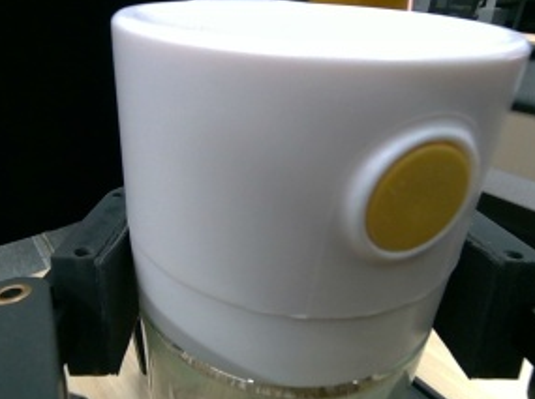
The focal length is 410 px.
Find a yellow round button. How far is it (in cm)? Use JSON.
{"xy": [415, 199], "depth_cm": 5.4}
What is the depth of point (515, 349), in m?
0.075
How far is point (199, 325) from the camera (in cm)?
6.6
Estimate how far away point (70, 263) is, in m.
0.069
